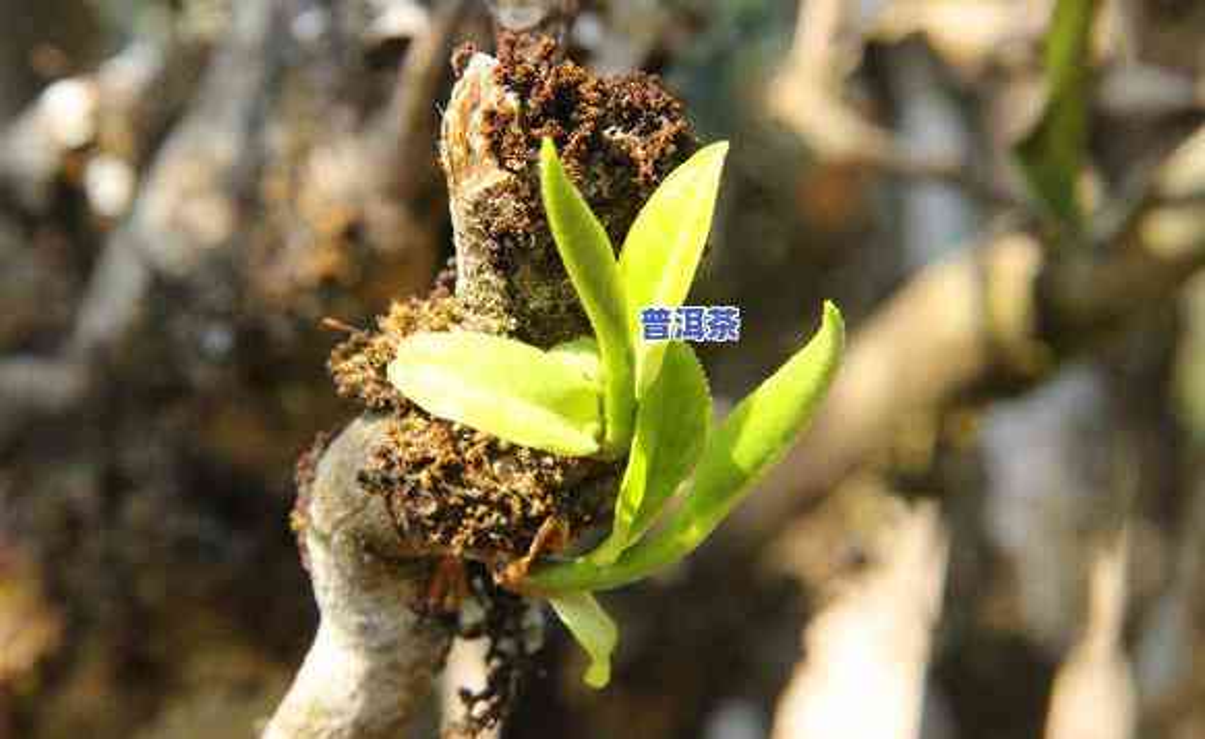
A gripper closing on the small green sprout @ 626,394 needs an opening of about 0.040 meters.
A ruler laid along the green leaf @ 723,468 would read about 0.038 meters.
